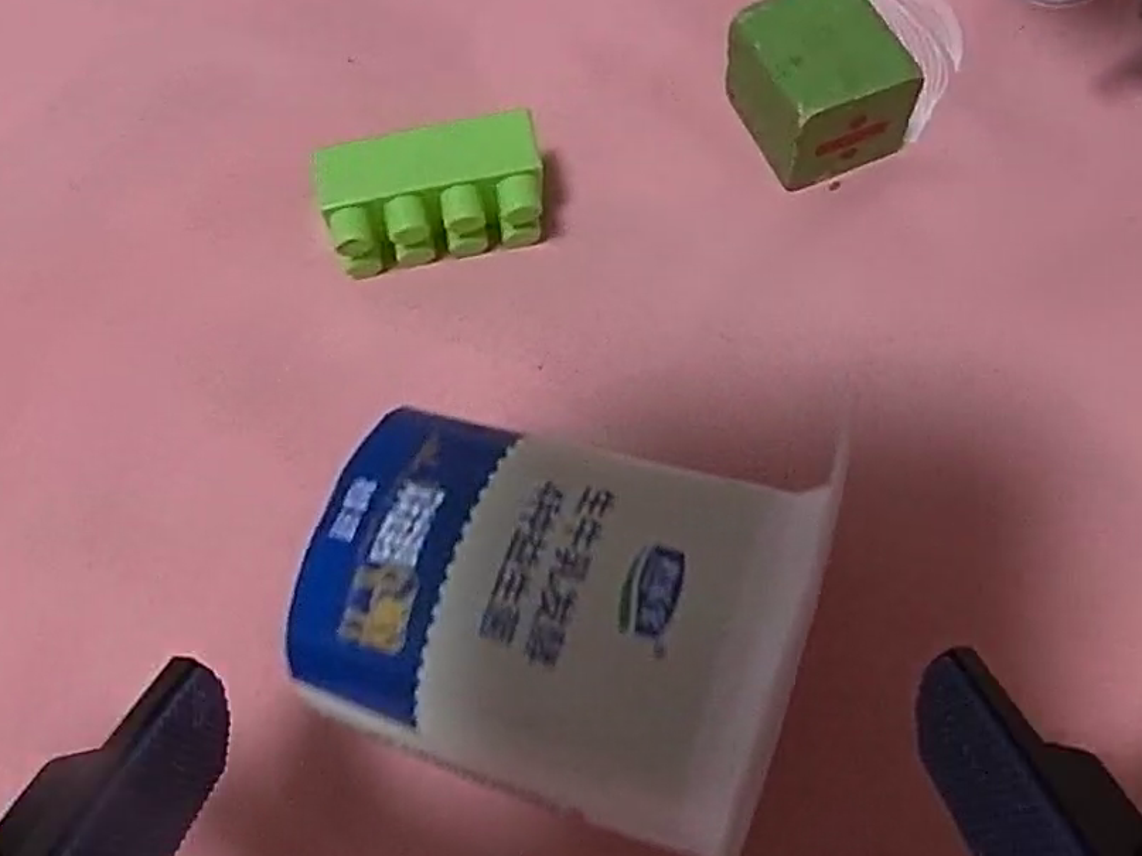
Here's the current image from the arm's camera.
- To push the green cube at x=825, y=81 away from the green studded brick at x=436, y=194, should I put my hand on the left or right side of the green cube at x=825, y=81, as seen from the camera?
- left
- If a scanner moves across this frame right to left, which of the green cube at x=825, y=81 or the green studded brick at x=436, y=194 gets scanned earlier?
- the green cube
